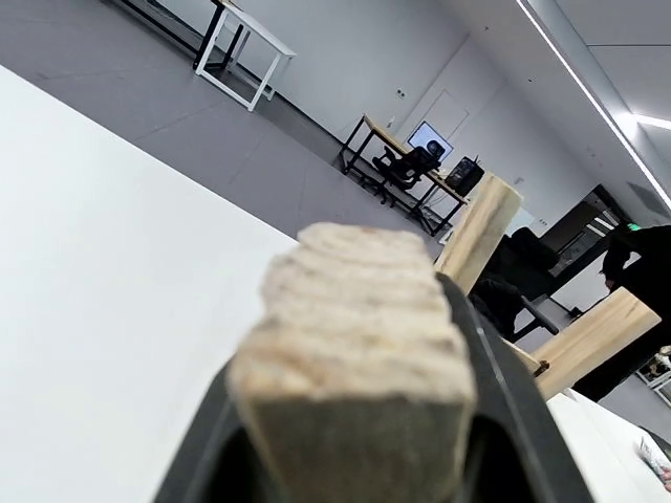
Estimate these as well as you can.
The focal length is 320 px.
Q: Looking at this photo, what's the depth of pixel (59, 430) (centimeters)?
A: 18.3 centimetres.
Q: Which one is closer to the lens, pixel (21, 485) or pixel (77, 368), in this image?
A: Pixel (21, 485).
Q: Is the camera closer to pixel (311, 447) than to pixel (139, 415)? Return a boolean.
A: True
